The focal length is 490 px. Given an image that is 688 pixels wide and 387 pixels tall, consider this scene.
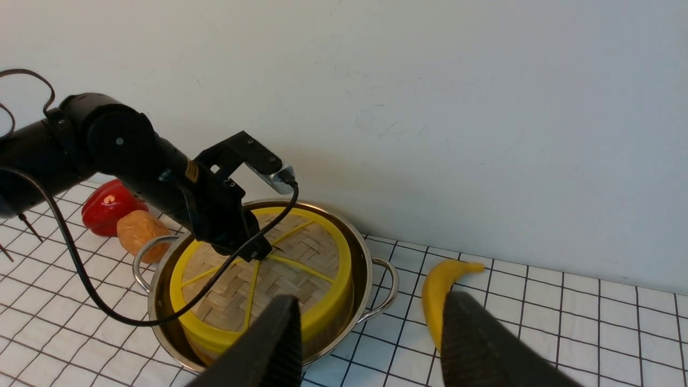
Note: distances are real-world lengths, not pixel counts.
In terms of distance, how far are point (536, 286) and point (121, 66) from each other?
65.0cm

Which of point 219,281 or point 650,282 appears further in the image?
point 650,282

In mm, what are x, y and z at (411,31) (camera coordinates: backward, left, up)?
(-522, -61, 182)

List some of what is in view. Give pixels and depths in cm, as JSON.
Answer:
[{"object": "pot", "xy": [366, 259], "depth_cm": 63.1}, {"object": "red pepper", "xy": [110, 207], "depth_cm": 76.1}]

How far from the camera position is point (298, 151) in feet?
2.262

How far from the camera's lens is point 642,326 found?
62.5cm

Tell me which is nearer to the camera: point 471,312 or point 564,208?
point 471,312

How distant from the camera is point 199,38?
61.1 centimetres

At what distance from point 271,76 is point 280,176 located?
0.542 ft

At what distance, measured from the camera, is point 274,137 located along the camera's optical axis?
2.244 ft

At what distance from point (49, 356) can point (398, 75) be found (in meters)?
0.592

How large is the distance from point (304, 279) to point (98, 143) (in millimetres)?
275

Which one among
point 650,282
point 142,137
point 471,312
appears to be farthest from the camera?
point 650,282

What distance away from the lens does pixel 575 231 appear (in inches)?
25.21

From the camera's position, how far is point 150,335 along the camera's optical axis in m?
0.672

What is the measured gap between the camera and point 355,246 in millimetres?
652

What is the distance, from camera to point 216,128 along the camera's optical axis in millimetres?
707

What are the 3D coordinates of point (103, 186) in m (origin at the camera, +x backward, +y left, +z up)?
(-0.789, 0.404, 0.026)
